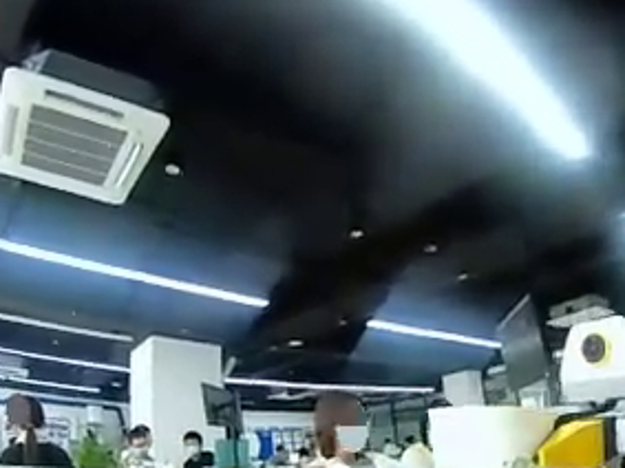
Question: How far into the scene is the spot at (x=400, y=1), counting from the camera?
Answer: 1.91 m

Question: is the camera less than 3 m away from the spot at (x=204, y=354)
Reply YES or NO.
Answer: NO

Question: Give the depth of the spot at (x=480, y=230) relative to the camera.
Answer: 3.72 m

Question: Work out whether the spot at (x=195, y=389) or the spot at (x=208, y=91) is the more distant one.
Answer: the spot at (x=195, y=389)

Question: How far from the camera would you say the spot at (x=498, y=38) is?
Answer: 2.01 m

